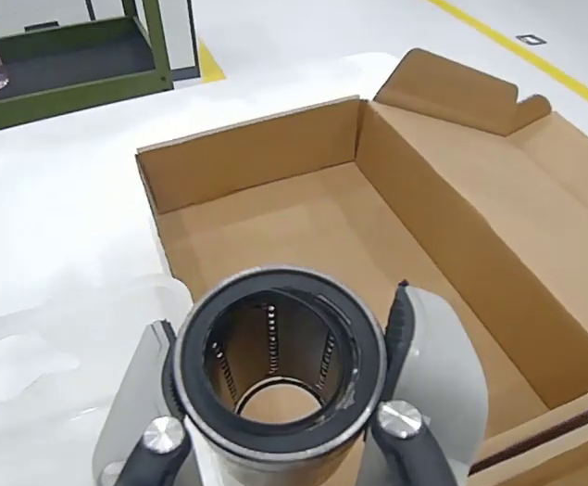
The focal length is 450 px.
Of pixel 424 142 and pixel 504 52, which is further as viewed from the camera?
pixel 504 52

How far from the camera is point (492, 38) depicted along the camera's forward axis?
232.5 centimetres

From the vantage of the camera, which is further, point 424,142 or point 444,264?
point 424,142

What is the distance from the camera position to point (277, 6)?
8.388ft

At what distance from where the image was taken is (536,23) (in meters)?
2.493

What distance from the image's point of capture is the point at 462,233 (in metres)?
0.337

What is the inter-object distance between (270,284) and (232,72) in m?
2.020

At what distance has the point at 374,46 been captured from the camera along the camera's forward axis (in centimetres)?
219.4

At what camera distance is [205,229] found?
16.19 inches

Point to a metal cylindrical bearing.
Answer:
(281, 381)

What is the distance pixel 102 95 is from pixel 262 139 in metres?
0.654

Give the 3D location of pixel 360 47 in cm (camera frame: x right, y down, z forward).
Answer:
(29.2, -88.1, 219.2)

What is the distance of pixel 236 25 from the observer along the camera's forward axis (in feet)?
7.773

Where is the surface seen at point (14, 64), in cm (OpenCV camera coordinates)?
(-66.8, -41.8, 110.9)

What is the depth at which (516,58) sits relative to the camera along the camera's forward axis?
2153 millimetres

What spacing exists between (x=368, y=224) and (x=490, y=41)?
229.1cm

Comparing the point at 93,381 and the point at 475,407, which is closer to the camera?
the point at 475,407

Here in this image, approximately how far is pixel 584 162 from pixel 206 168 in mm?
396
